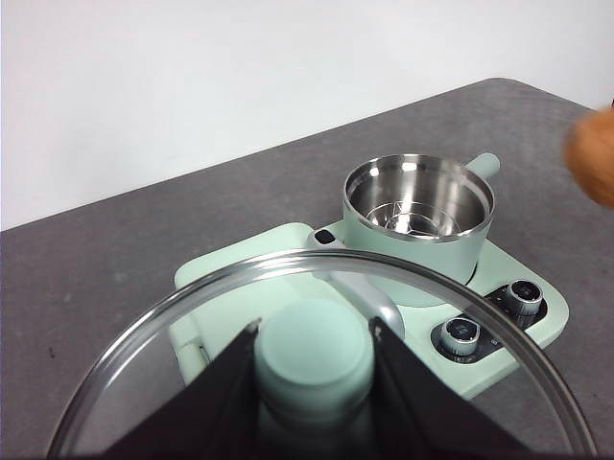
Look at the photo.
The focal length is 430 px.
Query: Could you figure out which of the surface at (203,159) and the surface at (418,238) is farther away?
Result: the surface at (203,159)
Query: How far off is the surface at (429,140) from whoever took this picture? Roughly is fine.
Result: 33 inches
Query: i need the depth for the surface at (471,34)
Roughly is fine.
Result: 38 inches
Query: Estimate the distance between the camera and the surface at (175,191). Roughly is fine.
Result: 29 inches
